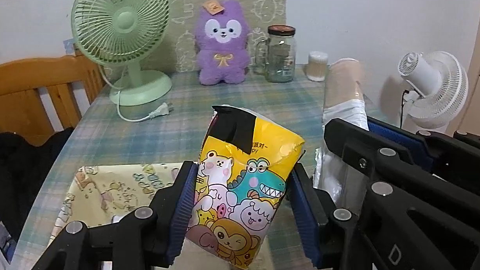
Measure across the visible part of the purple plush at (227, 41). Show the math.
True size ≈ 12.5 cm
Edges: (197, 43), (246, 40)
Apparent size = √((246 - 197)² + (43 - 40)²) = 49 px
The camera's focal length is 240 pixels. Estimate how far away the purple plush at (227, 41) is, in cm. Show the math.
Depth = focal length × true size / apparent size = 240 × 12.5 / 49 = 61.2 cm
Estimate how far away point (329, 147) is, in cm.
12.3
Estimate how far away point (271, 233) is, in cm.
26.7
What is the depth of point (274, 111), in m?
0.50
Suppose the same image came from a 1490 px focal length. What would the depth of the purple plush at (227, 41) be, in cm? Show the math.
Depth = focal length × true size / apparent size = 1490 × 12.5 / 49 = 380.1 cm
